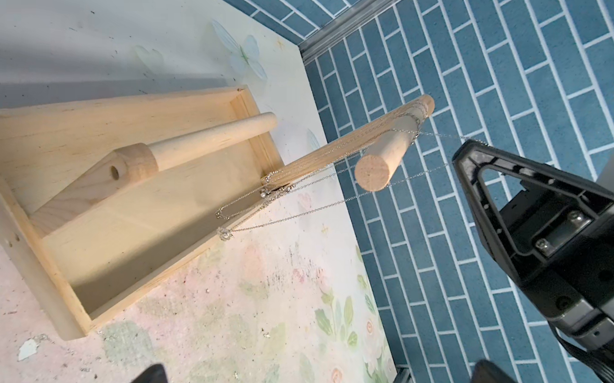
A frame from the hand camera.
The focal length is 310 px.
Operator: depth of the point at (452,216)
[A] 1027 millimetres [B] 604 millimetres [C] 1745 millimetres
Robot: [B]
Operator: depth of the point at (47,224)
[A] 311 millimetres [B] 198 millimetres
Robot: [B]
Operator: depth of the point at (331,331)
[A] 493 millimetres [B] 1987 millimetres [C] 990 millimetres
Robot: [A]
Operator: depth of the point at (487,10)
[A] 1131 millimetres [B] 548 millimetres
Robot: [B]
